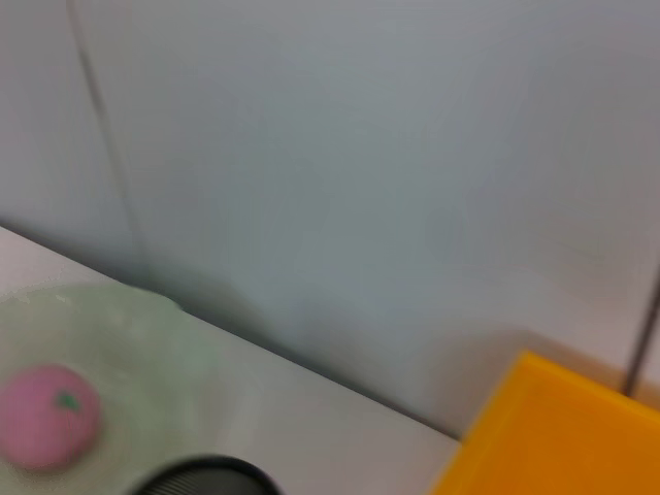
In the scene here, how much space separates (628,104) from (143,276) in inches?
17.24

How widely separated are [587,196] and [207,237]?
289 millimetres

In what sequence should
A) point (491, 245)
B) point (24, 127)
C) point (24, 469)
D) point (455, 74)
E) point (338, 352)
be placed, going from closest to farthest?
point (455, 74)
point (491, 245)
point (24, 469)
point (338, 352)
point (24, 127)

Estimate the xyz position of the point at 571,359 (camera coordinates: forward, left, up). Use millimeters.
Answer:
(361, -135, -63)

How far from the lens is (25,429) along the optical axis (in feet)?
1.281

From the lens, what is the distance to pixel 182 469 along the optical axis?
0.303 metres

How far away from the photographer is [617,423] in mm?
353

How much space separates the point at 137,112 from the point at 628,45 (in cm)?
32.6

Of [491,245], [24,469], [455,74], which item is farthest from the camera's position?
[24,469]

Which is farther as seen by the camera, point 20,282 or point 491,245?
point 20,282

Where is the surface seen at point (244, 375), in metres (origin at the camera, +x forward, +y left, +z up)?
(0.483, 0.071, -0.098)

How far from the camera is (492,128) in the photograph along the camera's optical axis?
1.018ft

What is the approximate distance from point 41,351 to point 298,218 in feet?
0.738

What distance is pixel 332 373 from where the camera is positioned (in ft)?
1.610

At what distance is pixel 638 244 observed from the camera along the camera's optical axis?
30.4 cm

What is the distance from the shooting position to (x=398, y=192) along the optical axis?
363mm

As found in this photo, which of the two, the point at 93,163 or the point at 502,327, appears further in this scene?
the point at 93,163

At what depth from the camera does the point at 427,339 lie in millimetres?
416

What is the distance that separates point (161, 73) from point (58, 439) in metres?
0.244

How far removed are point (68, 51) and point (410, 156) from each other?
0.896 ft

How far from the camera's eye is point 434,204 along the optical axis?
354 millimetres

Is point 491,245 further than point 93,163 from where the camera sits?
No

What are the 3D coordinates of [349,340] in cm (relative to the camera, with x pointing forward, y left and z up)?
(45.9, -0.9, -6.8)
